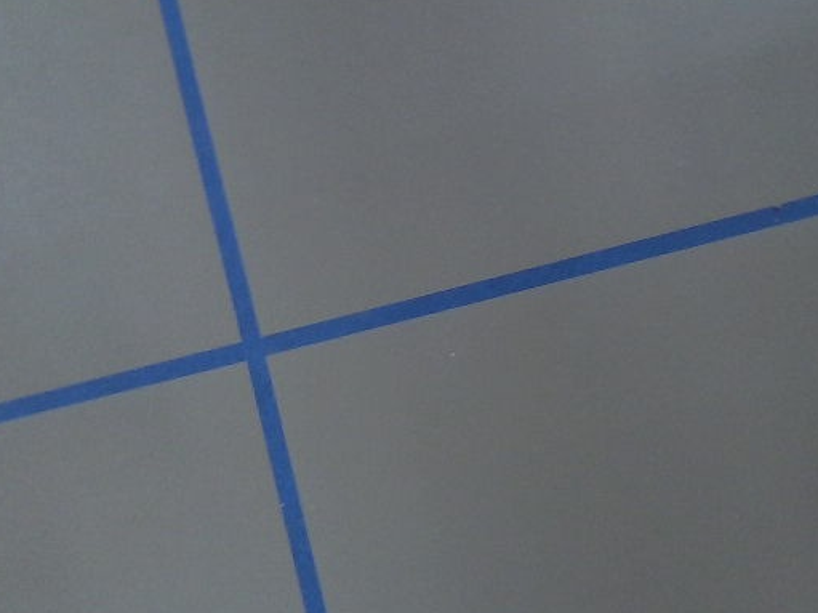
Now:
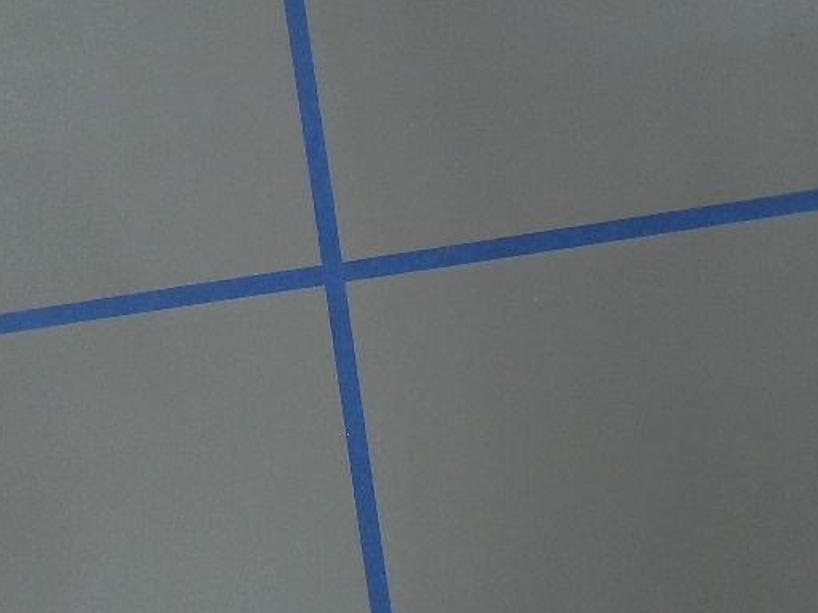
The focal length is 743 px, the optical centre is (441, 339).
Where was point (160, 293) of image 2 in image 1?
[92, 383]
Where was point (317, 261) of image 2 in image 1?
[238, 339]
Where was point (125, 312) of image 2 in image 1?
[60, 405]
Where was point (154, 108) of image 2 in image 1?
[72, 206]
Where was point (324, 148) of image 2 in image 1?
[235, 228]
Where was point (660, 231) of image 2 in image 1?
[565, 276]
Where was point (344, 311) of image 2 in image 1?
[268, 383]
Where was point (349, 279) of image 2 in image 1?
[269, 352]
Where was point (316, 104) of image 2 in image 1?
[223, 188]
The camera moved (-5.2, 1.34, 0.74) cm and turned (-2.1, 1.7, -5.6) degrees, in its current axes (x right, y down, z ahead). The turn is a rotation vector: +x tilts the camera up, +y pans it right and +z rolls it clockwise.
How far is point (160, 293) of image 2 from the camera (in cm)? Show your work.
Same point in image 1: (92, 383)
Lens distortion: small
Corrected for the turn = (92, 383) rotated by (2.1, -1.7, 5.6) degrees = (64, 320)
Disparity in x = 64 - 160 = -96 px
Pixels from centre = 64 - 441 = -377 px
Depth = (focal length * move right - pixels from centre * move ahead) / disparity = (743 * (-5.2) - (-377) * 0.74) / (-96) = (-3863.6 - (-278.98)) / (-96) = -3584.62 / (-96) = 37.3 cm
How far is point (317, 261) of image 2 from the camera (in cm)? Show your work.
Same point in image 1: (238, 339)
Lens distortion: small
Corrected for the turn = (238, 339) rotated by (2.1, -1.7, 5.6) degrees = (216, 291)
Disparity in x = 216 - 317 = -101 px
Pixels from centre = 216 - 441 = -225 px
Depth = (focal length * move right - pixels from centre * move ahead) / disparity = (743 * (-5.2) - (-225) * 0.74) / (-101) = (-3863.6 - (-166.5)) / (-101) = -3697.1 / (-101) = 36.6 cm
